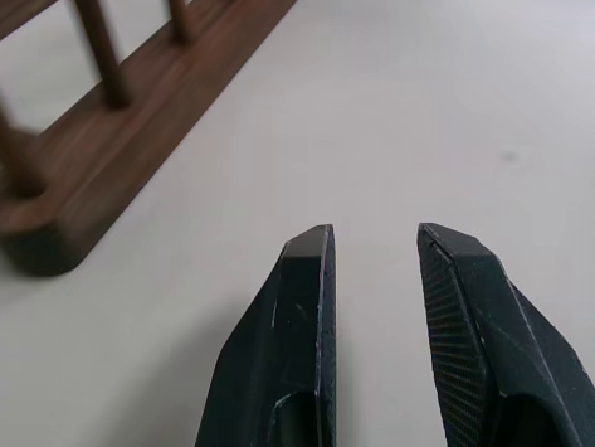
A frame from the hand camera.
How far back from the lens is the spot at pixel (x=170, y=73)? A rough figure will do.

0.16 m.

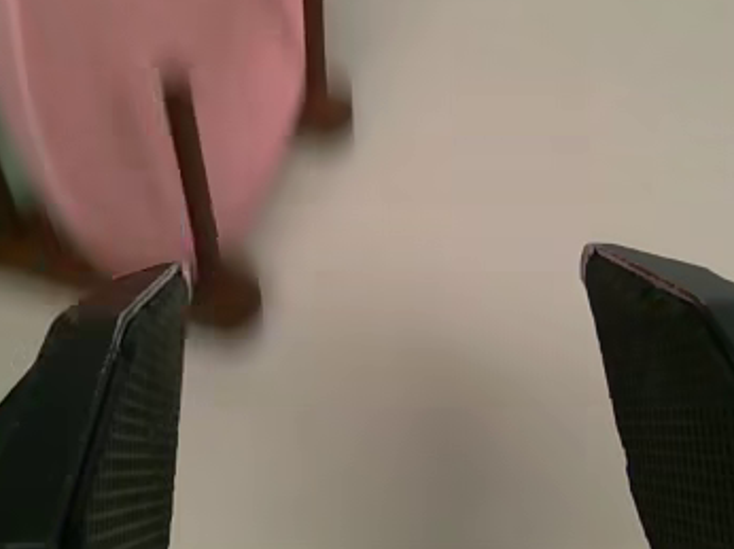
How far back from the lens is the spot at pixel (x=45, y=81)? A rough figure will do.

0.17 m.

